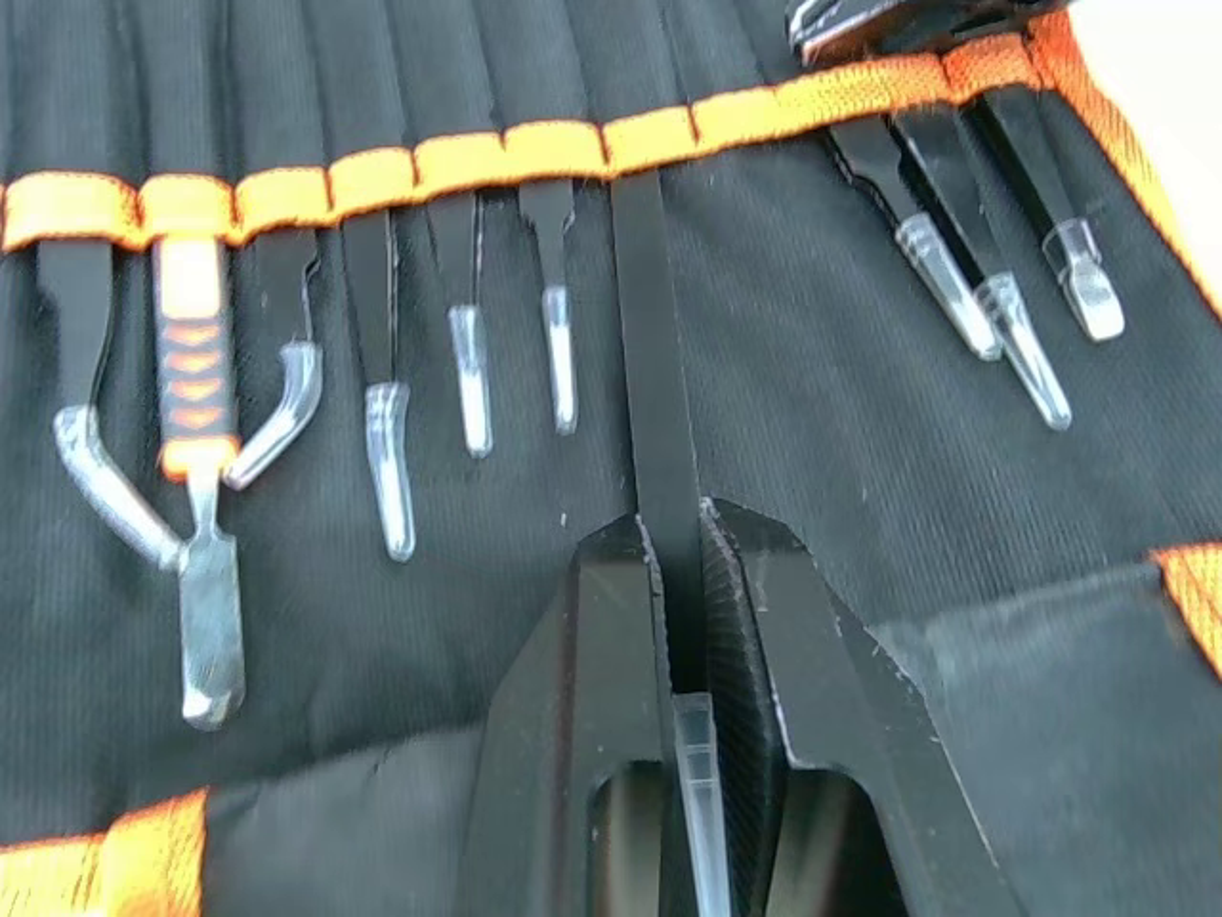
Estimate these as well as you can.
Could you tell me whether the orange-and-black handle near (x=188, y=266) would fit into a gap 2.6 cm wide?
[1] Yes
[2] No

[1] Yes

